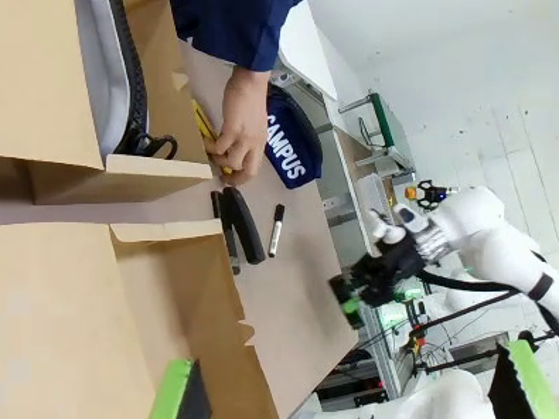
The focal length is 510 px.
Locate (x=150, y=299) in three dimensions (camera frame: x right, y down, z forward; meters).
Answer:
(-0.137, 0.093, 0.525)

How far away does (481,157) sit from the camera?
11.352 feet

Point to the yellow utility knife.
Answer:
(204, 122)

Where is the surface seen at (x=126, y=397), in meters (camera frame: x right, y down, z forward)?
(-0.103, 0.122, 0.314)

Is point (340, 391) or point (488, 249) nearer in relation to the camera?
point (488, 249)

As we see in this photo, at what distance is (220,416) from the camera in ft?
1.778

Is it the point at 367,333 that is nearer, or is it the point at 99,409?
the point at 99,409

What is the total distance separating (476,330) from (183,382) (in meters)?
3.283

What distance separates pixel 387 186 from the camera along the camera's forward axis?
235.0 cm

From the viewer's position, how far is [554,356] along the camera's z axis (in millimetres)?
3150

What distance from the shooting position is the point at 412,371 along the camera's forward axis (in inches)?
95.84

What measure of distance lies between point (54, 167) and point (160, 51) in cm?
23.5

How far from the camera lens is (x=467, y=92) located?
3489mm

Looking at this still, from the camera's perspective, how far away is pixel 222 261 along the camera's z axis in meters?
0.539

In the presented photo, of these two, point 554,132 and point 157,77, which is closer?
point 157,77

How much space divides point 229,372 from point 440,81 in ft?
11.286

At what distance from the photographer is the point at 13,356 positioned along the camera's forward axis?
233 mm

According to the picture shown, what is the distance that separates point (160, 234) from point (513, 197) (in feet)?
11.299
